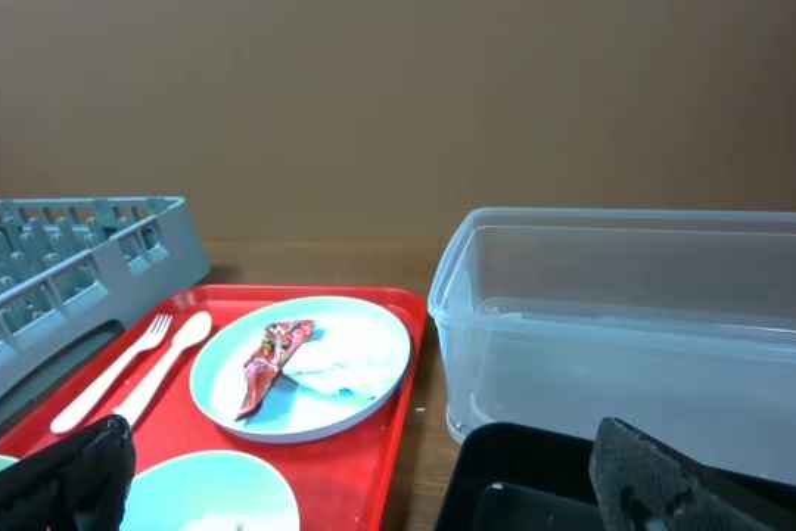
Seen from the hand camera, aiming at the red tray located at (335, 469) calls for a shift down.
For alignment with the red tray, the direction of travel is left.
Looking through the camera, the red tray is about 31.2 centimeters away.
